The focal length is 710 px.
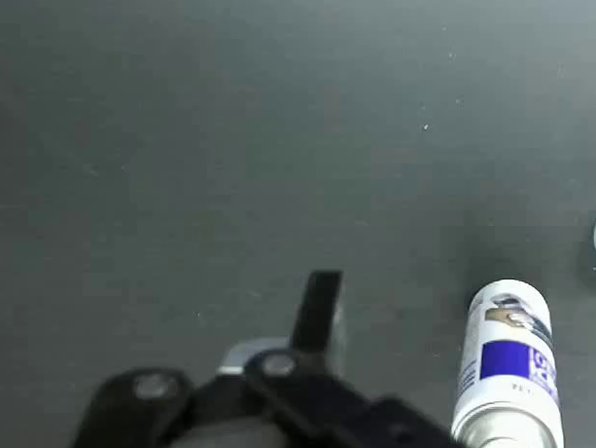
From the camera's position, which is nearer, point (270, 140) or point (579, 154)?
point (579, 154)

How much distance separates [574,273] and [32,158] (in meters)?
0.425

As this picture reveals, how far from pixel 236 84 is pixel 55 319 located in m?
0.266

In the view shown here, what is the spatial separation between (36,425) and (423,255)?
0.392 m

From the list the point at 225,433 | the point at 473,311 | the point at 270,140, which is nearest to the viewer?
the point at 225,433

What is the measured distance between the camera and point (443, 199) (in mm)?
510

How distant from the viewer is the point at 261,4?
1.651ft

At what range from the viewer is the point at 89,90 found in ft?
1.843

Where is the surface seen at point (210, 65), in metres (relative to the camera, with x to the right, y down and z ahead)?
(-0.061, -0.114, 0.529)

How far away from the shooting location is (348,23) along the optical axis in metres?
0.490

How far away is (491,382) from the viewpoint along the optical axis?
0.384 metres

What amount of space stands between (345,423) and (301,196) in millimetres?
449

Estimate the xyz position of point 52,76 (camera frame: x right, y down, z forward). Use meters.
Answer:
(-0.180, -0.110, 0.566)

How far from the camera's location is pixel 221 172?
21.81 inches

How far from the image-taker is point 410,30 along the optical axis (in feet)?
1.572

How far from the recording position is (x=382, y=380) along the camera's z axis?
573 millimetres

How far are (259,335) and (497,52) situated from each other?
0.957ft

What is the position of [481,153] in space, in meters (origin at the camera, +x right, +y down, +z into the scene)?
(0.130, -0.050, 0.492)

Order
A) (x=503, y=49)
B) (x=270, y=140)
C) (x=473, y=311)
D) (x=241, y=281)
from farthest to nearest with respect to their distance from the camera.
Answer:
1. (x=241, y=281)
2. (x=270, y=140)
3. (x=473, y=311)
4. (x=503, y=49)

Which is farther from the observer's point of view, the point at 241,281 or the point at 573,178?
the point at 241,281

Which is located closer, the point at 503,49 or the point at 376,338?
the point at 503,49

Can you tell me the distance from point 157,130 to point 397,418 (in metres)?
0.487

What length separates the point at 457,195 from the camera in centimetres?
50.7
